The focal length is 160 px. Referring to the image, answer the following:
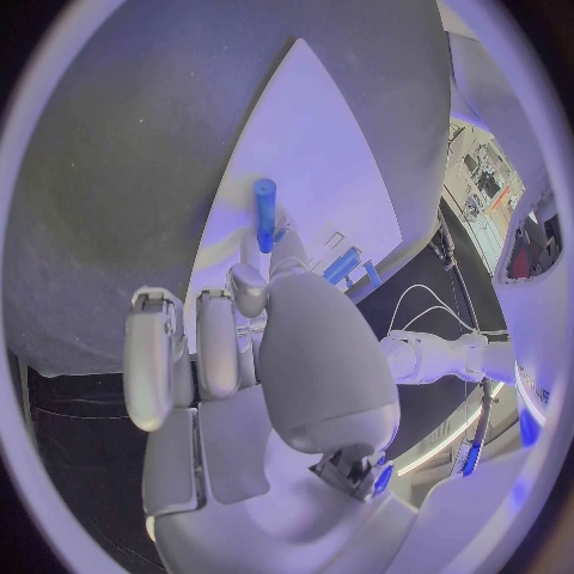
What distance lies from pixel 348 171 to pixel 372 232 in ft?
0.42

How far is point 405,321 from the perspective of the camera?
1.972ft

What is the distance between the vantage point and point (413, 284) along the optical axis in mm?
593

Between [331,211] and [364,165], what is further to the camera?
[331,211]

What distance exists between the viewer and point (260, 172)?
0.09 metres

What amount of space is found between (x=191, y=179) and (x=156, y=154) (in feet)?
0.08

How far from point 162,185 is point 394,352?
1.460 feet

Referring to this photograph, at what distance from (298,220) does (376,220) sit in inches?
5.01

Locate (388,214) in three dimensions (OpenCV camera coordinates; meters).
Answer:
(0.152, -0.081, 0.190)

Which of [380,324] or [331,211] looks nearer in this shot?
[331,211]

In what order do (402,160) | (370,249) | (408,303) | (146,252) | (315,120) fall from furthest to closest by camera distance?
(408,303), (370,249), (402,160), (146,252), (315,120)

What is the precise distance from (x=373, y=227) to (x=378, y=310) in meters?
0.62

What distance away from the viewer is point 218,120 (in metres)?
0.06

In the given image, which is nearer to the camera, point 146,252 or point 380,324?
point 146,252

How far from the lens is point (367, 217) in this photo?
0.17 meters

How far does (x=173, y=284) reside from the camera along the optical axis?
0.443 ft

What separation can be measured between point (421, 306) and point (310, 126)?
0.79 metres

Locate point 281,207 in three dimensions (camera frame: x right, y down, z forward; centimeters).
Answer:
(0.1, -4.9, 11.9)

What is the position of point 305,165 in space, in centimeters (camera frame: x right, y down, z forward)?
(1.7, -6.6, 9.8)

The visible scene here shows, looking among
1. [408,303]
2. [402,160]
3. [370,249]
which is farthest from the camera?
[408,303]

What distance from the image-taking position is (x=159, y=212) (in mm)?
81

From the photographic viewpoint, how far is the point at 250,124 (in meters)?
0.07

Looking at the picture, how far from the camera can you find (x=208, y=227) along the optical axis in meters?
0.11
